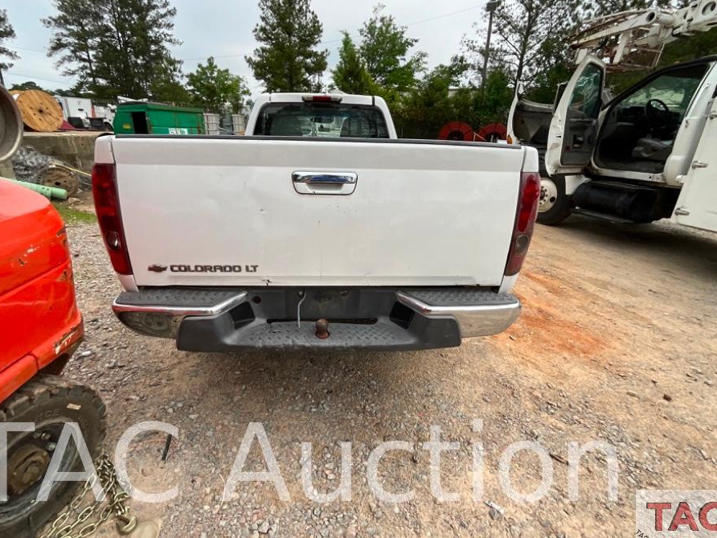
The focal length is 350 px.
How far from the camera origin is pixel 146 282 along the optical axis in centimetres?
183

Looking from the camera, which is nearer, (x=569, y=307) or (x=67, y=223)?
(x=569, y=307)

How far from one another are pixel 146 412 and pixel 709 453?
333cm

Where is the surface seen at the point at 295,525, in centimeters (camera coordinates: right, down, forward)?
(-29, 116, 164)

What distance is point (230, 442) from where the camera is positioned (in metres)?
2.02

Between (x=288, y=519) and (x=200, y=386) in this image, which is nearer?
(x=288, y=519)

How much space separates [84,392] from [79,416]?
0.37 ft

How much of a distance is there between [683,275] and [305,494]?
555 cm

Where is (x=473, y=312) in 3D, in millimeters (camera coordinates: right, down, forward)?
(604, 226, 1934)

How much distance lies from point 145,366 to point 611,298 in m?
4.61

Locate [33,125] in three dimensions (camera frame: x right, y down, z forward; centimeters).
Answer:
(-812, -359, 826)

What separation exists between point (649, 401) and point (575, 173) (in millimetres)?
5019

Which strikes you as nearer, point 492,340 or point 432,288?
point 432,288

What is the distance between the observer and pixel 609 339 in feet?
10.8

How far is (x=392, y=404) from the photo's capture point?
239cm

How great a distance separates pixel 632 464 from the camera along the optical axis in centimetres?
208

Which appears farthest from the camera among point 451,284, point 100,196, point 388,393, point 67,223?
point 67,223

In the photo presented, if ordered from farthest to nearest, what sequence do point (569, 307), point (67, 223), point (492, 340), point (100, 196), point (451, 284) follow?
point (67, 223) → point (569, 307) → point (492, 340) → point (451, 284) → point (100, 196)

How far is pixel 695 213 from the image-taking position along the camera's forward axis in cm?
464

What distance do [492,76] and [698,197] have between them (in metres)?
20.3

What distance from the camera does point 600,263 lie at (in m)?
5.16

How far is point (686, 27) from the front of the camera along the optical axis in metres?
5.27

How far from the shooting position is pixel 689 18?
5.20m
